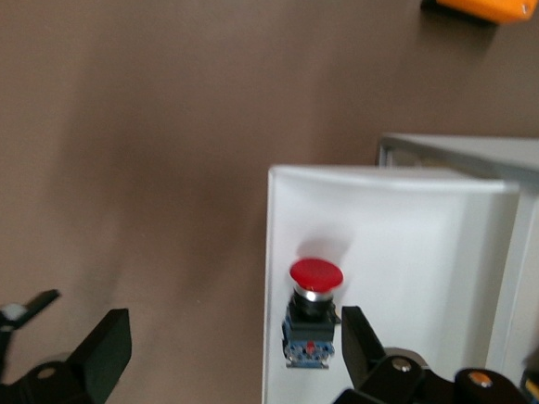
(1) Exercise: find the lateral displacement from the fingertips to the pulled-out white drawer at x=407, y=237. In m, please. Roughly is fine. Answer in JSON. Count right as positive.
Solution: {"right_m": 0.12}
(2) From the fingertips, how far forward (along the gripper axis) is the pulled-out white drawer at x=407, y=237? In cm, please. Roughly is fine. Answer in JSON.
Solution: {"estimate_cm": 10}
